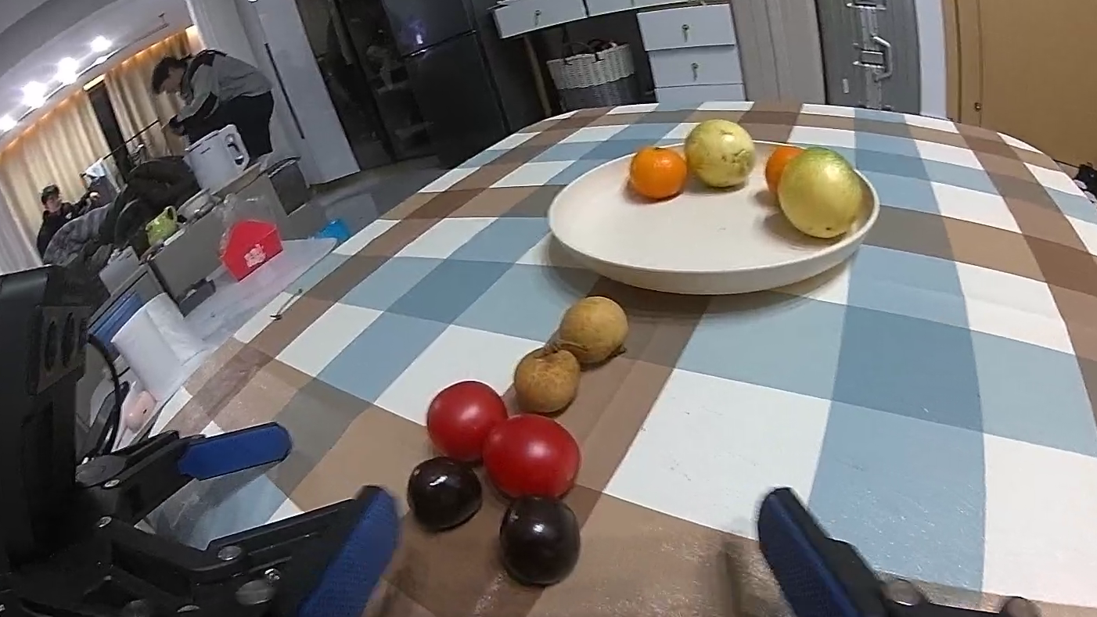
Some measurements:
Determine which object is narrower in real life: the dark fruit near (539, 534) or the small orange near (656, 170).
dark fruit
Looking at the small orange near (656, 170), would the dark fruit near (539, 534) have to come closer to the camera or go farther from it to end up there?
farther
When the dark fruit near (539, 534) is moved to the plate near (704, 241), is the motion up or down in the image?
up
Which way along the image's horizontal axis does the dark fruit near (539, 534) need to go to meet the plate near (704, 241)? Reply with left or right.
right
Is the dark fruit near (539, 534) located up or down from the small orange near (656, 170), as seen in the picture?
down
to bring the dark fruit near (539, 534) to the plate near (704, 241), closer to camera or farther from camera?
farther
